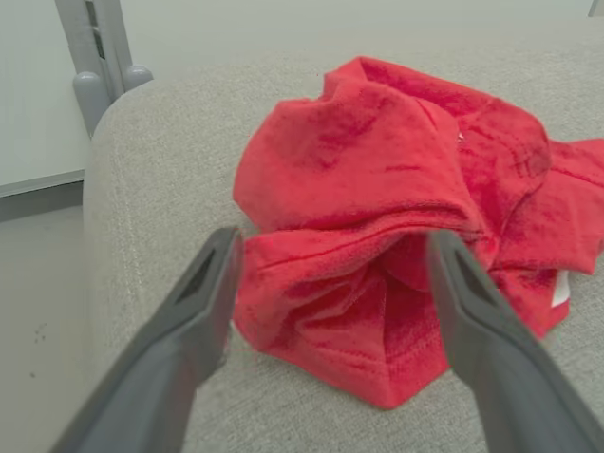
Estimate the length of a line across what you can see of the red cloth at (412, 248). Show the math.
True span ≈ 13.6 cm
Endpoints: (356, 394), (474, 91)
Span in the image = √((474 - 356)² + (394 - 91)²) = 325 px
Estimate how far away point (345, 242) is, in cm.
15.8
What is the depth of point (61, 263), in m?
0.69
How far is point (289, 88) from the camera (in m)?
0.38
